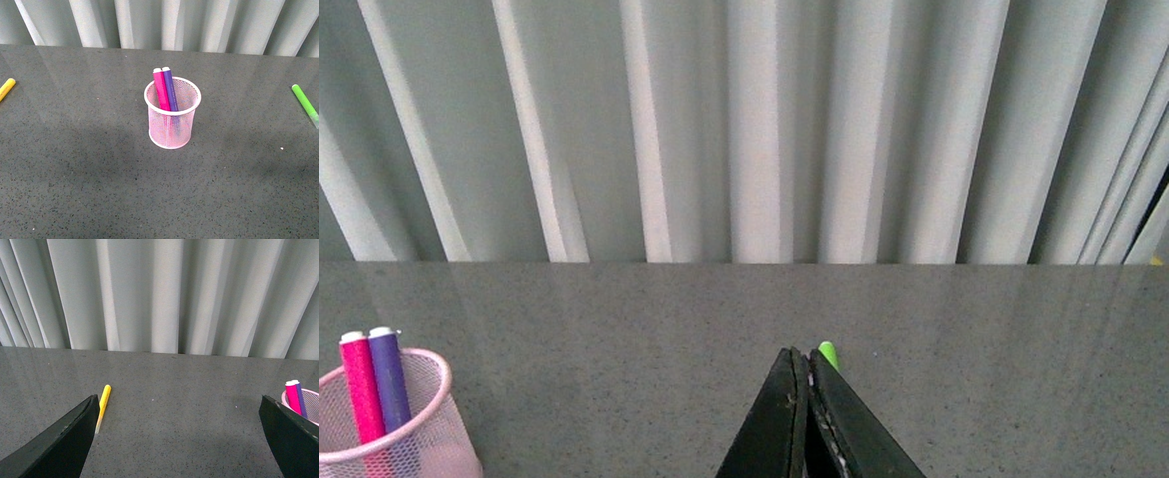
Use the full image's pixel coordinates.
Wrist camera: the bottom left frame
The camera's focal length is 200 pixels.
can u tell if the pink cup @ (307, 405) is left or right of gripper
right
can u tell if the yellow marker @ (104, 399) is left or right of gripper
left
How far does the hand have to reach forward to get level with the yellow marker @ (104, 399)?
roughly 26.7 cm
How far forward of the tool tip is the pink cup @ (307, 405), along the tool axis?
roughly 20.7 cm
